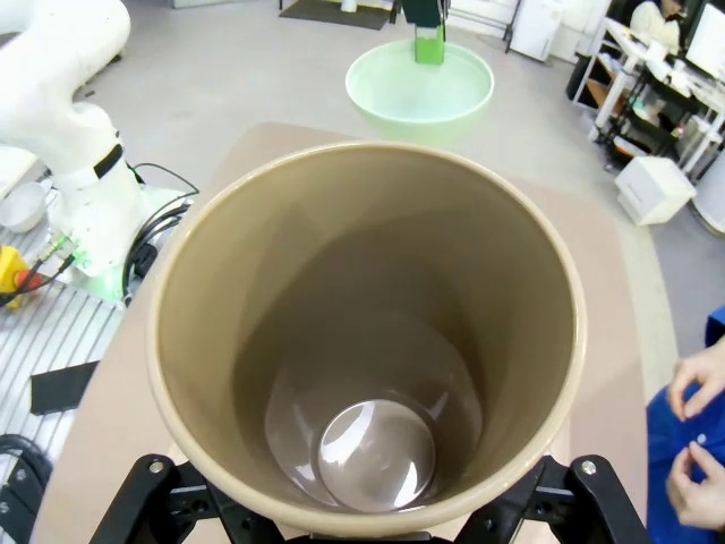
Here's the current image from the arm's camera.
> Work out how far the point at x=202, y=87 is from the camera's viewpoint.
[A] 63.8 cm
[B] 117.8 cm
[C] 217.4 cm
C
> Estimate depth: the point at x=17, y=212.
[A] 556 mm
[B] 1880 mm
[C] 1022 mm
A
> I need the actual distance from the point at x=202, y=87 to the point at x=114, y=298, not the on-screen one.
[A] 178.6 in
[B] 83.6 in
B
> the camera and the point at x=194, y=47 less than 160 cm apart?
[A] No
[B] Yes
A
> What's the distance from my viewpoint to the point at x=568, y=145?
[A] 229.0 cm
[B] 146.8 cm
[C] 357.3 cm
A
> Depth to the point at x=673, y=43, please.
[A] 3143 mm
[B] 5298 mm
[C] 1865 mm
C
